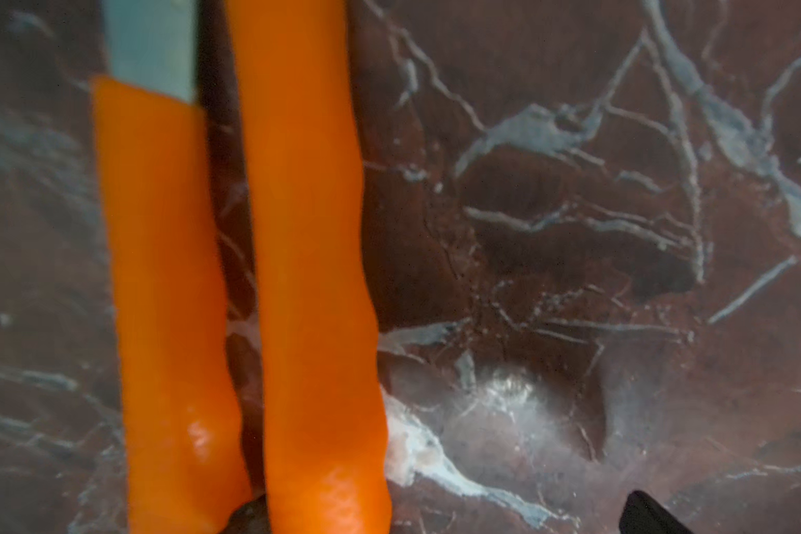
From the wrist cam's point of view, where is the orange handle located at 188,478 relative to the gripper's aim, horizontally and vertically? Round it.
0.06 meters left, then 0.03 meters up.
